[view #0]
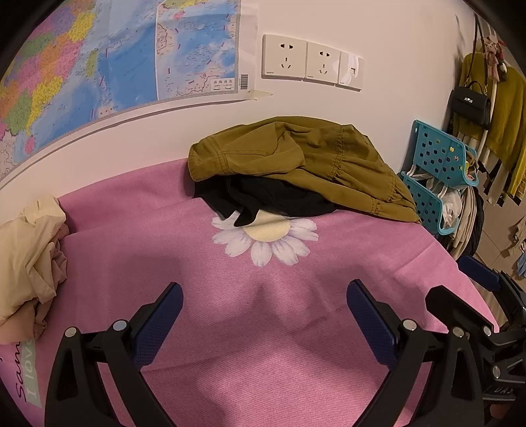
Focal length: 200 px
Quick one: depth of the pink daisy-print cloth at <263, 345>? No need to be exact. Roughly 0.15 metres.
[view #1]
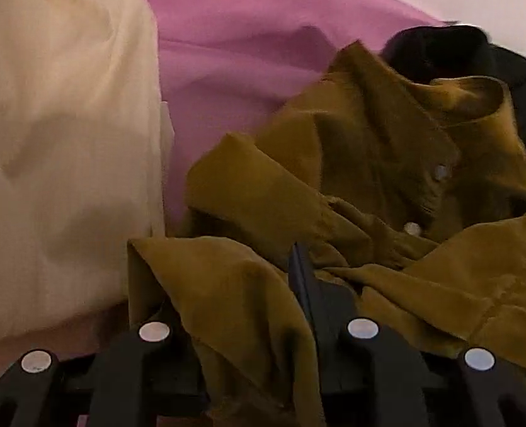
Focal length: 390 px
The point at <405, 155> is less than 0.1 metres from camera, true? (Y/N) N.
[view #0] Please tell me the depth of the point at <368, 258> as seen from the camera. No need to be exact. Roughly 0.23 metres.
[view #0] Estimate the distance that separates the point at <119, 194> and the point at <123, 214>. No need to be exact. Roughly 0.05 metres.
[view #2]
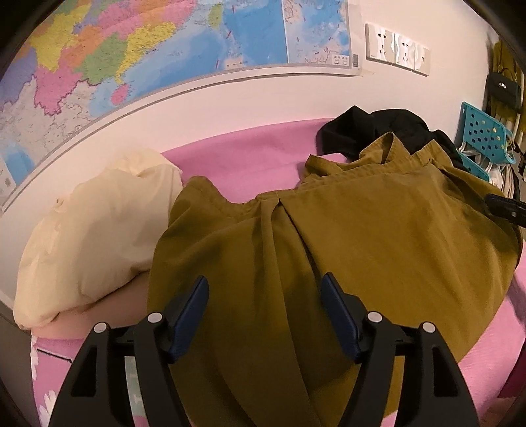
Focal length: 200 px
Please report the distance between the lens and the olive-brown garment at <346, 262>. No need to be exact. Roughly 0.14 metres.
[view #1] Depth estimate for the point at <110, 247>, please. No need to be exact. Roughly 0.15 metres.
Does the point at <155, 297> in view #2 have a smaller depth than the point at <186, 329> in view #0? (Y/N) Y.
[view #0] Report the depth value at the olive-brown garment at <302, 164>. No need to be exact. Roughly 0.27 metres.
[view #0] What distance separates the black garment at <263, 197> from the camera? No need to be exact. Roughly 0.26 metres.
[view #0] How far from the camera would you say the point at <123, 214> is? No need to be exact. Roughly 0.28 metres.
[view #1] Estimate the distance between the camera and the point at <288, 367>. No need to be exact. Roughly 0.08 metres.
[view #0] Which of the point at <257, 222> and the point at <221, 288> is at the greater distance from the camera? The point at <257, 222>.
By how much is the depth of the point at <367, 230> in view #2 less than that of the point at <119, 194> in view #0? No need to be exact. 0.15 metres.
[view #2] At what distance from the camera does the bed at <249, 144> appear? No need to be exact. Roughly 0.31 metres.
